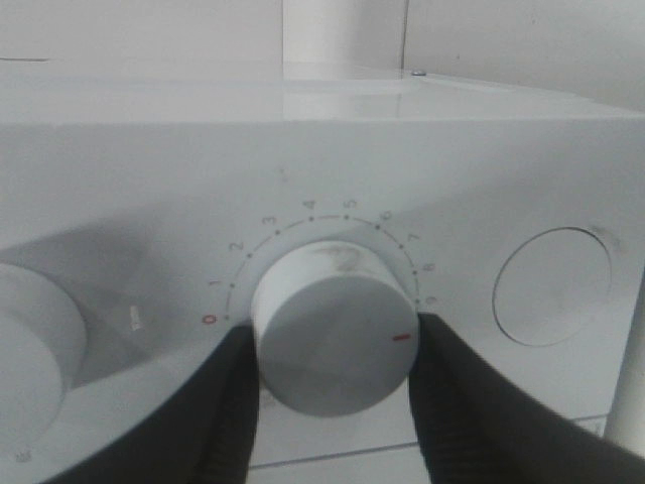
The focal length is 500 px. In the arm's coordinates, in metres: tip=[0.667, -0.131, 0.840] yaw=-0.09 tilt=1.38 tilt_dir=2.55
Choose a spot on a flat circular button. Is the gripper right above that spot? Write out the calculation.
Flat circular button: pixel (550, 286)
Spot straight below the gripper: (344, 394)
Offset right in the picture ~ -0.001 m
Offset up in the picture ~ 0.024 m
Picture right, in the arm's axes = (cos(yaw), sin(yaw)) = (cos(-0.09), sin(-0.09)) = (0.996, -0.090)
Picture up, in the arm's axes = (-sin(yaw), cos(yaw)) = (0.090, 0.996)
Move = offset right * picture right + offset up * picture up = -0.001 * (0.996, -0.090) + 0.024 * (0.090, 0.996) = (0.001, 0.024) m
New position = tip + move = (0.667, -0.131) + (0.001, 0.024) = (0.668, -0.107) m
Distance to move = sqrt(0.001**2 + 0.024**2) = 0.024 m
Lined up (within 0.02 m)? 0.024 >= 0.02, so no
